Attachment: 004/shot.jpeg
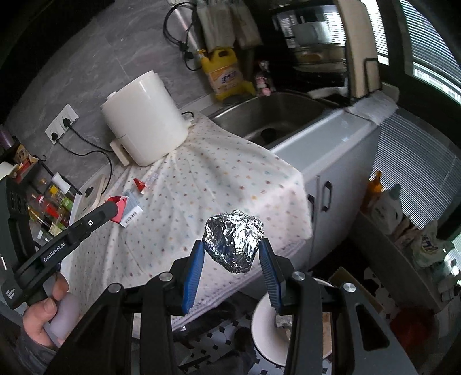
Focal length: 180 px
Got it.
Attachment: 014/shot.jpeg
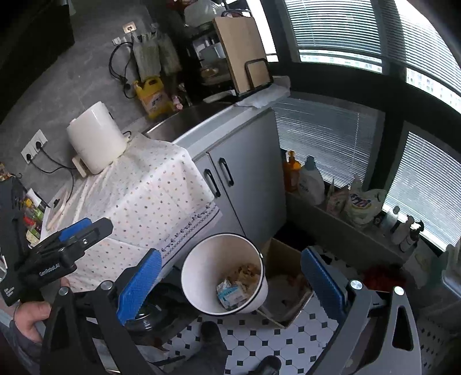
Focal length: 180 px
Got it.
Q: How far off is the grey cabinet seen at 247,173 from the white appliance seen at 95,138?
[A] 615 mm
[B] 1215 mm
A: A
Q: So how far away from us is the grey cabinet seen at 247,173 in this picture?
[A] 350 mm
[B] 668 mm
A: B
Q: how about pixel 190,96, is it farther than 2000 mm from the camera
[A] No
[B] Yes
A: A
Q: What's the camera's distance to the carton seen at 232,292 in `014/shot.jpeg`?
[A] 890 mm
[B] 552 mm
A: B
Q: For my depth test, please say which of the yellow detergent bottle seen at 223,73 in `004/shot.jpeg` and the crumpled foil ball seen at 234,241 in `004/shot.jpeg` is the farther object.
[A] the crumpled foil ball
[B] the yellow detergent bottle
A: B
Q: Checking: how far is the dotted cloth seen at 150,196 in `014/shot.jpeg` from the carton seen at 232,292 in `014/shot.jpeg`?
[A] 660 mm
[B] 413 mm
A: B
